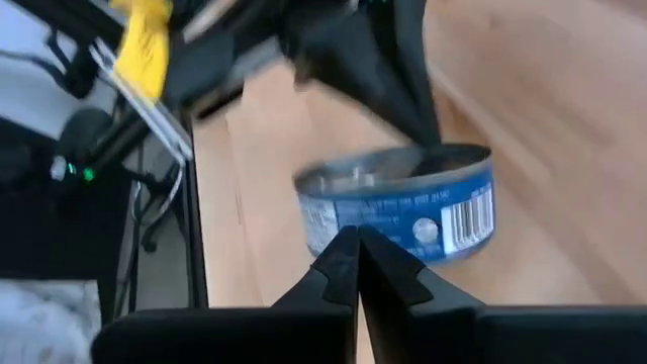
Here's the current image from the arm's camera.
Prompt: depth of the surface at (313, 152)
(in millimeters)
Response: Approximately 255 mm

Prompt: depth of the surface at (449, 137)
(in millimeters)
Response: Approximately 195 mm

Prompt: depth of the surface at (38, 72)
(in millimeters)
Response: Approximately 2461 mm

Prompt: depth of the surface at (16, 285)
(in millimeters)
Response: Approximately 1639 mm

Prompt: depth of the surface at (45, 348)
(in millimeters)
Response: Approximately 1570 mm

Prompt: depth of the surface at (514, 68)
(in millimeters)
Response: Approximately 190 mm

